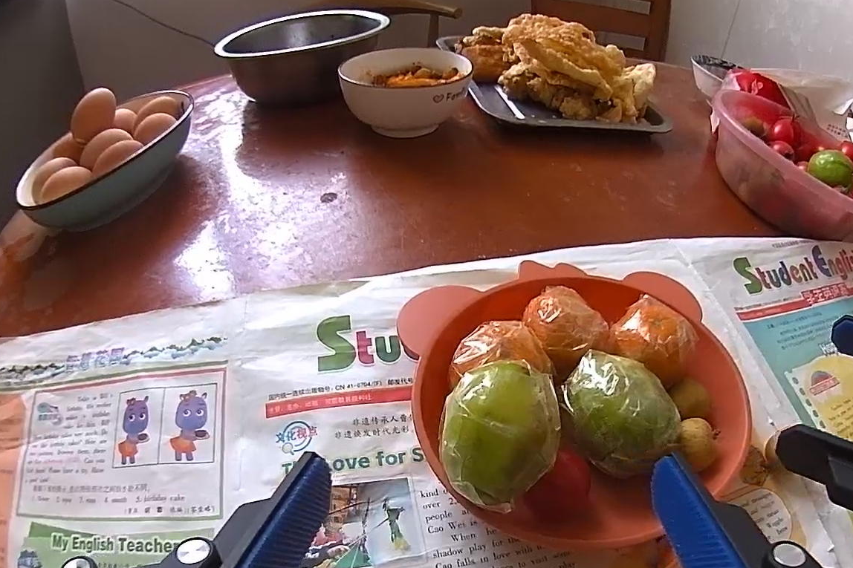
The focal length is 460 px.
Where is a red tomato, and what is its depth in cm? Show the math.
Pixel: (562, 492)
Edge pixels: (545, 513), (585, 461)
Size in pixels = sqrt((585 - 545)^2 + (513 - 461)^2) = 66 px
True size: about 2.6 cm
Distance from the camera = focal length * true size / size in pixels = 460 * 2.6 / 66 = 18.1 cm
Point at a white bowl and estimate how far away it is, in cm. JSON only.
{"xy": [400, 113], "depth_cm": 32.5}
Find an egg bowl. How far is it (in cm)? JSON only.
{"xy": [132, 181], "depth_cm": 25.2}
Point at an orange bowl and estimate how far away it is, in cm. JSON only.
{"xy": [438, 318], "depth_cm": 20.6}
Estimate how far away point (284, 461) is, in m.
0.181
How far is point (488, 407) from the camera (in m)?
0.144
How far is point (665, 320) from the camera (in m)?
0.203
